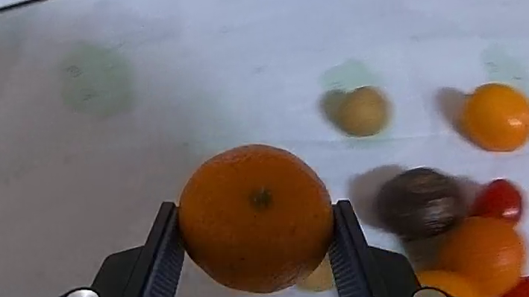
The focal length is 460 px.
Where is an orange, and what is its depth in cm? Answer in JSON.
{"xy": [254, 211], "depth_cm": 10.1}
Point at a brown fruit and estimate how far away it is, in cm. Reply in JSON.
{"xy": [419, 205], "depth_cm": 18.1}
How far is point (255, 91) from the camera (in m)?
0.26
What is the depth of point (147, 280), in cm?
8.2
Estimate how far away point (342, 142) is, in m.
0.24
